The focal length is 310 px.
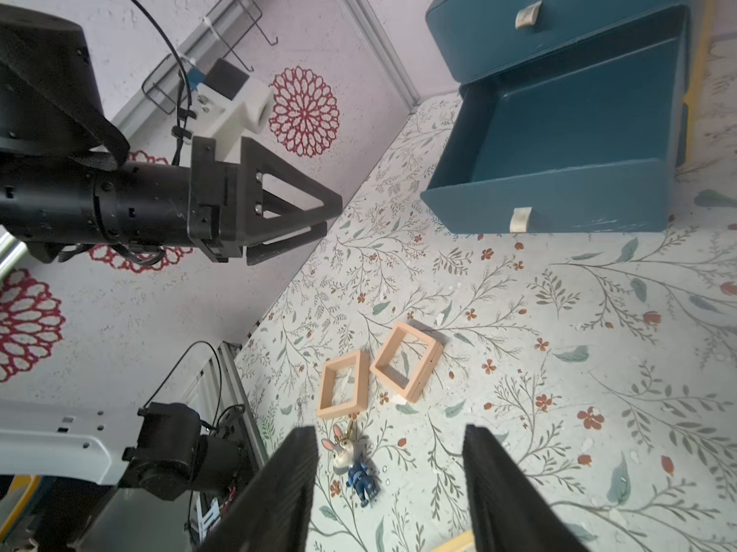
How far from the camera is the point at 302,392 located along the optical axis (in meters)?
0.479

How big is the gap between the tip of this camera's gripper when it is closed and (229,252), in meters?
0.181

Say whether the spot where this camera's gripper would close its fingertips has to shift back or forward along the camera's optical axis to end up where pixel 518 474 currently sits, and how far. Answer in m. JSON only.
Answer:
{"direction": "back", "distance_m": 0.024}

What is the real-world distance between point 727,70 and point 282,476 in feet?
1.722

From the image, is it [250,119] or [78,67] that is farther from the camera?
[250,119]

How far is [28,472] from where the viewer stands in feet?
1.096

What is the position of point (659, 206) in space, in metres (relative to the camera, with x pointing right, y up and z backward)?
(0.190, 0.042, -0.187)

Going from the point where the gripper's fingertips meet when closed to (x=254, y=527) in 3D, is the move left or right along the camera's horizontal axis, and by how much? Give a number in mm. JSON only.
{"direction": "left", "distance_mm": 30}

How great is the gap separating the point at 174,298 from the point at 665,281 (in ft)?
2.562

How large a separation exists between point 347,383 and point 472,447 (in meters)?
0.355

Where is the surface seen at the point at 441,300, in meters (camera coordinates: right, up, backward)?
(0.097, -0.029, -0.396)

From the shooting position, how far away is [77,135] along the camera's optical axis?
19.1 cm

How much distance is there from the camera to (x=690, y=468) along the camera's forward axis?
7.54 inches

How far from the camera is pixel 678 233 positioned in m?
0.259

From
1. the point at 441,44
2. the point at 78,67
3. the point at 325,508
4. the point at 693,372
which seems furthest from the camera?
the point at 325,508

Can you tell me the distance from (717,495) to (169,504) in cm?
69.0

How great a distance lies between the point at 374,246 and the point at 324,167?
304mm

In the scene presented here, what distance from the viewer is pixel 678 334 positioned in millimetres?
228

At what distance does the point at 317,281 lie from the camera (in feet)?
2.025

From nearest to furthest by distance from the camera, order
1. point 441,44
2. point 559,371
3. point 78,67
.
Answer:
point 78,67
point 559,371
point 441,44

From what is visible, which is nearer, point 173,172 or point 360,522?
point 173,172

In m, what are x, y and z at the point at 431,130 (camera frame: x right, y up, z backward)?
(0.135, 0.286, -0.636)

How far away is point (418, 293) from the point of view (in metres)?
0.429

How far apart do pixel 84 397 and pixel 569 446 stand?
2.670ft

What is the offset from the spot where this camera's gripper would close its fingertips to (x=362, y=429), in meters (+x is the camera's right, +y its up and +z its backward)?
(-0.013, -0.124, -0.281)

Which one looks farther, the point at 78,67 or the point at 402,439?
the point at 402,439

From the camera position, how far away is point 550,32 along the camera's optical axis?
0.812 feet
